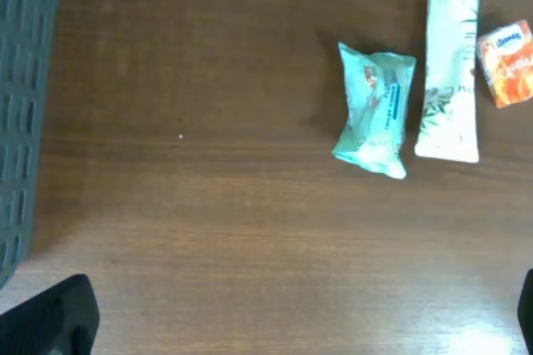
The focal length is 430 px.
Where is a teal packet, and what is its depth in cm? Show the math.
Pixel: (379, 73)
Edge pixels: (367, 169), (377, 53)
Span in pixels = sqrt((377 - 367)^2 + (169 - 53)^2) = 116 px
Actual span ≈ 11.0 cm
Depth = focal length * actual span / span in pixels = 430 * 11.0 / 116 = 40.8 cm
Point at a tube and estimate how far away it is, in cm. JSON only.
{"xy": [446, 143], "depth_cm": 40.1}
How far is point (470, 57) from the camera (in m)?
0.39
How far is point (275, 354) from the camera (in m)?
0.41
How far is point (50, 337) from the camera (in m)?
0.08
